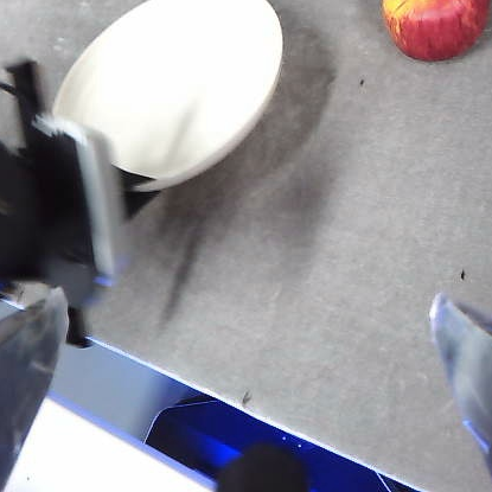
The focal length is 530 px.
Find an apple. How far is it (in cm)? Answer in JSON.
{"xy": [434, 2], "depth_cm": 34.5}
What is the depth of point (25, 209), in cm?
24.7
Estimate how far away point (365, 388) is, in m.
0.334
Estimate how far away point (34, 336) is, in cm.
11.2
